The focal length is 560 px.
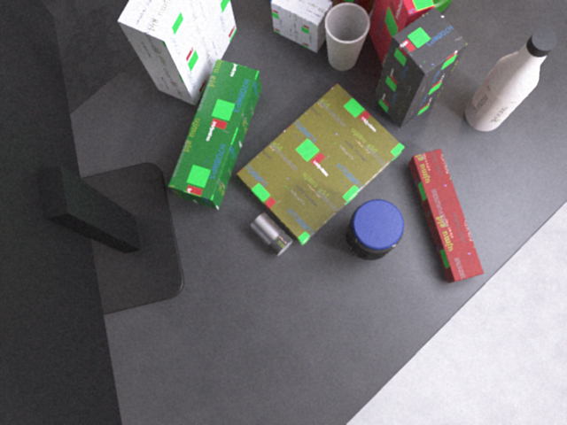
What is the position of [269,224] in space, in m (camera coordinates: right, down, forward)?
(-0.021, 0.018, 0.836)

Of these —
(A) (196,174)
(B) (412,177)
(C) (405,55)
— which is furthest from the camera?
(B) (412,177)

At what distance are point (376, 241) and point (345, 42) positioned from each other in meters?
0.294

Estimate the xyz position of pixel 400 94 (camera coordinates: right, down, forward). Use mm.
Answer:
(170, -171, 806)

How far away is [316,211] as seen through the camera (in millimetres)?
844

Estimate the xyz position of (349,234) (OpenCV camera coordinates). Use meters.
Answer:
(0.093, 0.031, 0.790)

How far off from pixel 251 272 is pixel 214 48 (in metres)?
0.358

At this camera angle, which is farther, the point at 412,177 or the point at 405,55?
the point at 412,177

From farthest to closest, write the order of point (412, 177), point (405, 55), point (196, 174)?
point (412, 177) → point (196, 174) → point (405, 55)

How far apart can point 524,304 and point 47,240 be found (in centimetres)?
154.0

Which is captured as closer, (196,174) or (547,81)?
(196,174)

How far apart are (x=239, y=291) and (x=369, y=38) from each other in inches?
18.41

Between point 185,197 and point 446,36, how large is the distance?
43.6 cm

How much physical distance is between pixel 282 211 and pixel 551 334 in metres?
1.253

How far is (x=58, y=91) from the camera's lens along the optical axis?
0.736 m

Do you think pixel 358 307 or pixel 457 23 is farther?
pixel 457 23

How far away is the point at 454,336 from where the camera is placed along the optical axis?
5.644 ft

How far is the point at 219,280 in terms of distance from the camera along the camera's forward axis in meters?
0.853

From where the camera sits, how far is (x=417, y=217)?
86.2 centimetres

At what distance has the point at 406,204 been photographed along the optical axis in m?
0.866

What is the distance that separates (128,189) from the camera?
0.878 m

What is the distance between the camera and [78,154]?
2.966 feet

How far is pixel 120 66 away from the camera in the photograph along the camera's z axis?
4.309 ft
